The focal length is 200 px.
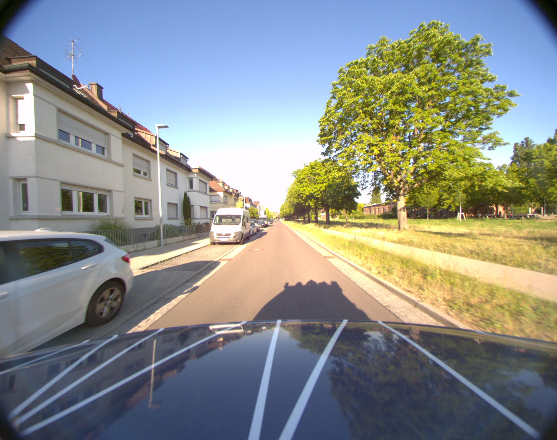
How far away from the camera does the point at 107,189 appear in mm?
10392

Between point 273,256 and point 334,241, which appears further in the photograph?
point 334,241

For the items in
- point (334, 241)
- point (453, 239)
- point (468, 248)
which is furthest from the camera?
point (334, 241)

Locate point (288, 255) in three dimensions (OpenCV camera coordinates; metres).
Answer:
(0.45, 1.65, 9.71)

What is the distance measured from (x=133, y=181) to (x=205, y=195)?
1071 centimetres

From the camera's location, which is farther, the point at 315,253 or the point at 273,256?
the point at 315,253

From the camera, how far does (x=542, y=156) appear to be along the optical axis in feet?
76.1

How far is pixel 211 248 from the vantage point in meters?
11.9

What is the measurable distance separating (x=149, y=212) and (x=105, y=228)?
672 cm

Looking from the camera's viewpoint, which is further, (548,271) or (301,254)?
(301,254)

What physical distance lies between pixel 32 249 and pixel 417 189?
18608 mm

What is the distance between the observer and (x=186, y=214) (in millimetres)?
19832

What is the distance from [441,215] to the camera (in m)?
56.0

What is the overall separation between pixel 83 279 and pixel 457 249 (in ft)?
37.5

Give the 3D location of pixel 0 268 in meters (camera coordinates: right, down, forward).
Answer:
(-2.90, 0.48, 2.03)

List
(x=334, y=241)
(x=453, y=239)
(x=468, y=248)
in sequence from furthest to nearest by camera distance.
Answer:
(x=334, y=241) > (x=453, y=239) > (x=468, y=248)

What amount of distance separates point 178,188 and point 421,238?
2058cm

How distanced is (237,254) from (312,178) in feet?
78.1

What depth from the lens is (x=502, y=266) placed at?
18.7 feet

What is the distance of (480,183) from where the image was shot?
9.78 meters

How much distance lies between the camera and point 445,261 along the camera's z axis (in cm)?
697

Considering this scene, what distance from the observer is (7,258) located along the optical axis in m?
2.12

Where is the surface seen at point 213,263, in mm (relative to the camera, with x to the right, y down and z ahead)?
(-2652, 1677, 7849)
